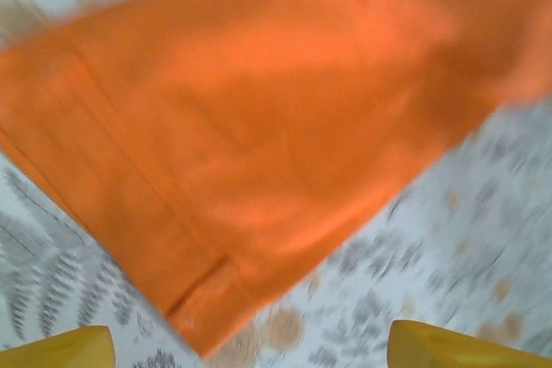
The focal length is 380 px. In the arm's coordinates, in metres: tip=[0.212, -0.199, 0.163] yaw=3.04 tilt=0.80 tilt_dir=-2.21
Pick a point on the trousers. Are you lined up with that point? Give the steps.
Trousers: pixel (258, 132)
Where the gripper would land if lowered straight down: (131, 309)
Offset right in the image: about 0.076 m
Offset up in the image: about 0.114 m
Image right, in the arm's axes = (cos(yaw), sin(yaw)) = (cos(3.04), sin(3.04)) = (-0.995, 0.101)
Image up, in the arm's axes = (-sin(yaw), cos(yaw)) = (-0.101, -0.995)
Move = offset right * image right + offset up * image up = 0.076 * (-0.995, 0.101) + 0.114 * (-0.101, -0.995) = (-0.087, -0.106) m
Target = tip + move = (0.212, -0.199) + (-0.087, -0.106) = (0.125, -0.305) m
Length of the move = sqrt((-0.087)^2 + (-0.106)^2) = 0.137 m
Lined up (within 0.02 m)? 0.137 >= 0.02, so no
